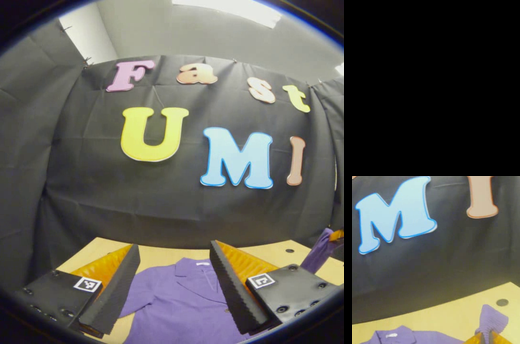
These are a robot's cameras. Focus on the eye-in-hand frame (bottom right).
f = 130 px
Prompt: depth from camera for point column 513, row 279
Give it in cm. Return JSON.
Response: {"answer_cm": 55.8}

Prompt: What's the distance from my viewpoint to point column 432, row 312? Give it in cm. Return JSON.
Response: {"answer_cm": 51.7}

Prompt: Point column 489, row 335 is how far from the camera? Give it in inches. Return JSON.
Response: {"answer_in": 4.1}

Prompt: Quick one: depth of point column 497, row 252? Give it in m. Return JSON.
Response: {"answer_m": 0.532}

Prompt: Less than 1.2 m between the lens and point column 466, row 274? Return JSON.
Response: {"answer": true}

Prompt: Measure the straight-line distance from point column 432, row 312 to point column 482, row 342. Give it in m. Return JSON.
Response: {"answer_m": 0.457}

